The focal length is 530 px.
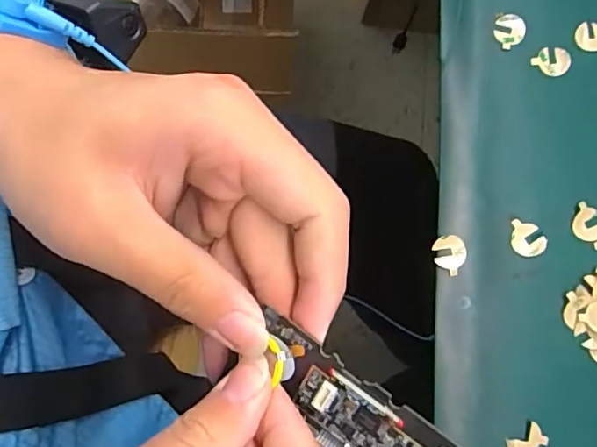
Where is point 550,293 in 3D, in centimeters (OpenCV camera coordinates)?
(12.8, 3.6, 27.2)

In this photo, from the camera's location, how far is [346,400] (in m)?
0.17

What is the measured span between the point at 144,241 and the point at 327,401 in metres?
0.08

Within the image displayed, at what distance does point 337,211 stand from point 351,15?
1.06 m

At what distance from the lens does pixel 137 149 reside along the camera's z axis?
0.16 meters

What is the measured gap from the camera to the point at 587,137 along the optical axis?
0.30m

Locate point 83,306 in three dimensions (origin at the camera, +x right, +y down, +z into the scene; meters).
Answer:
(-0.149, 0.058, 0.372)

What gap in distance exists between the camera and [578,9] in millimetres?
310

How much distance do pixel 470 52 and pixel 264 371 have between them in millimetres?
223

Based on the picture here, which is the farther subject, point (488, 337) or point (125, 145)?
point (488, 337)

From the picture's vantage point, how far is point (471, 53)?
303 mm

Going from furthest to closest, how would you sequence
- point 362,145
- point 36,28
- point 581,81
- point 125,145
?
point 362,145, point 581,81, point 36,28, point 125,145

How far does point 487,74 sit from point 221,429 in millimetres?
241

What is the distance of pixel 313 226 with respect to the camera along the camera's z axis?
164 millimetres

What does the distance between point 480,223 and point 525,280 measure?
3.7cm

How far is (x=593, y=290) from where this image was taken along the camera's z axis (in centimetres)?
27.2

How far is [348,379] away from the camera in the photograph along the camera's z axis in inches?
6.69

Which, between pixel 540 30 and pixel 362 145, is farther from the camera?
pixel 362 145

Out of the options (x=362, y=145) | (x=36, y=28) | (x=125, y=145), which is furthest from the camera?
(x=362, y=145)

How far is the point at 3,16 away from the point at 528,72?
0.26 meters

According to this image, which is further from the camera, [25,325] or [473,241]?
[25,325]

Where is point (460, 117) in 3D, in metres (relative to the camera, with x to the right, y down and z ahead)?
(0.090, -0.059, 0.297)

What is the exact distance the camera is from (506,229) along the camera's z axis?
0.28 meters
